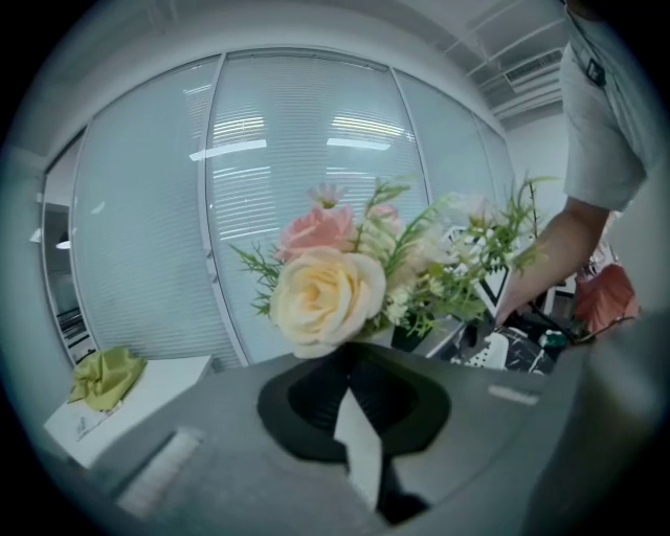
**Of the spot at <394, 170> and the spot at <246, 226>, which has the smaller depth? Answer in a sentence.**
Between the spot at <394, 170> and the spot at <246, 226>, the one that comes first in depth is the spot at <246, 226>.

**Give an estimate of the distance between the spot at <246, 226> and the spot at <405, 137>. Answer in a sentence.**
The actual distance between the spot at <246, 226> and the spot at <405, 137> is close to 98.2 centimetres.

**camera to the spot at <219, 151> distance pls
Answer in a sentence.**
The image puts the spot at <219, 151> at a depth of 47.8 centimetres.

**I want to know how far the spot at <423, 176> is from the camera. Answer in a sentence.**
The image puts the spot at <423, 176> at a depth of 79.9 centimetres.

